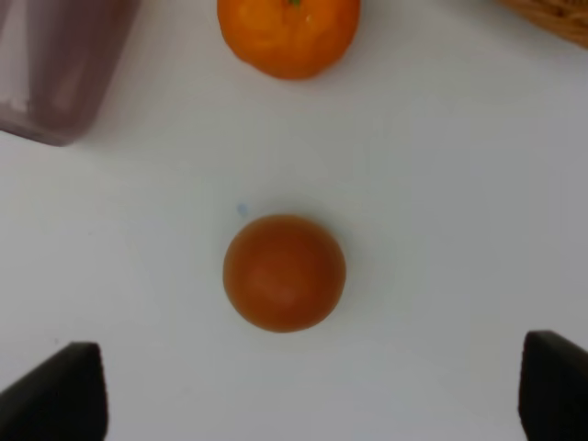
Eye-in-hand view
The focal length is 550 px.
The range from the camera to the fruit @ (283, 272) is 27.8 cm.
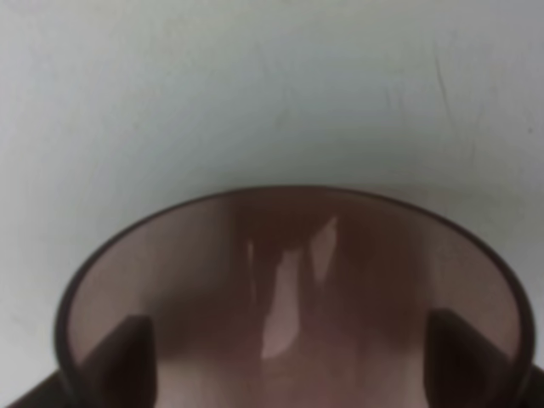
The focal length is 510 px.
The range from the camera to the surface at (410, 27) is 9.6 cm.
